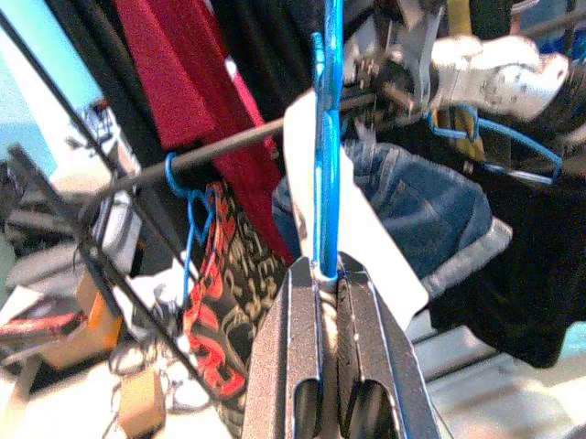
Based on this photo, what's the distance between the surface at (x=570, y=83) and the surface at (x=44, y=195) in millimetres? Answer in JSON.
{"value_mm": 566}

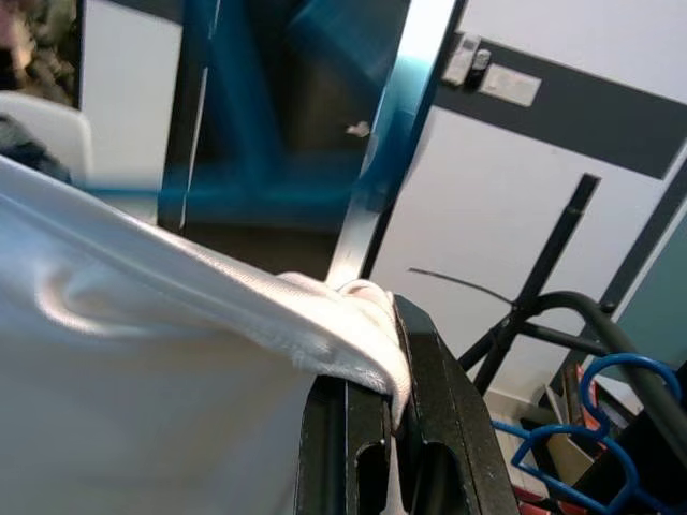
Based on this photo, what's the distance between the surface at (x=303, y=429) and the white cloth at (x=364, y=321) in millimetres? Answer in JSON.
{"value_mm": 21}

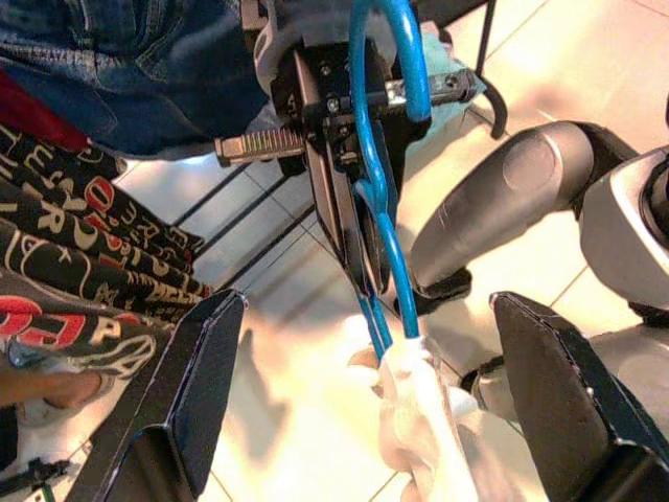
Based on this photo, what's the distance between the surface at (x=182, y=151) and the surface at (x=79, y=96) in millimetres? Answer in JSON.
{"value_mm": 131}

